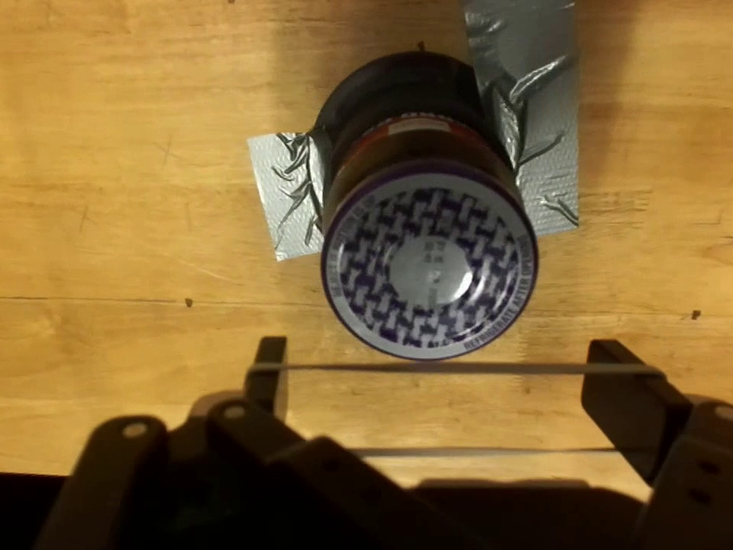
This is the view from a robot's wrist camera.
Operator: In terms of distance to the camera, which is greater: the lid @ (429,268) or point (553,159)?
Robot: point (553,159)
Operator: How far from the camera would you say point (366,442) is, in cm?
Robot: 37.8 cm
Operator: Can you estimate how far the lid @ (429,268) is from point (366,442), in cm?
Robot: 23.7 cm
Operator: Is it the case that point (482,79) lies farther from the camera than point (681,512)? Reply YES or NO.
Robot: YES
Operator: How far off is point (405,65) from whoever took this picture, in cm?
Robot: 26.6 cm
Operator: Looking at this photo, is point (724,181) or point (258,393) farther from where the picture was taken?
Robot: point (724,181)
